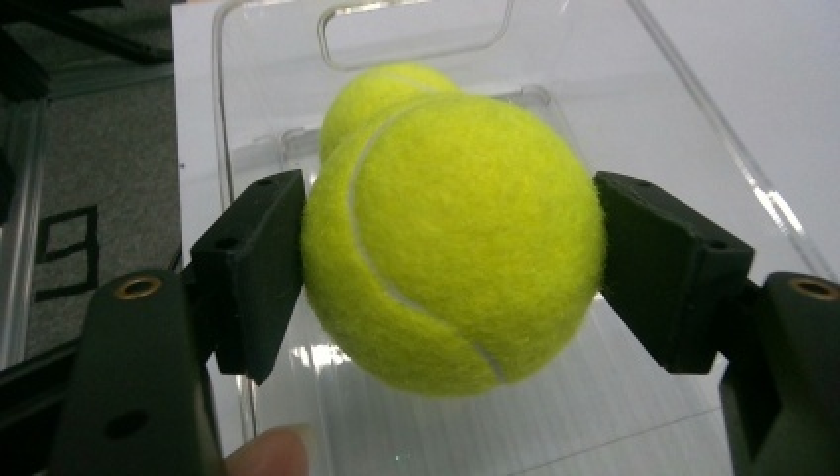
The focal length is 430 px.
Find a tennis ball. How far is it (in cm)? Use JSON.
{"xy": [454, 242], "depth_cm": 8.4}
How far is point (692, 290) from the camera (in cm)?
7.8
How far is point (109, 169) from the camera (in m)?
1.005
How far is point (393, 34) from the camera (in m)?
0.264
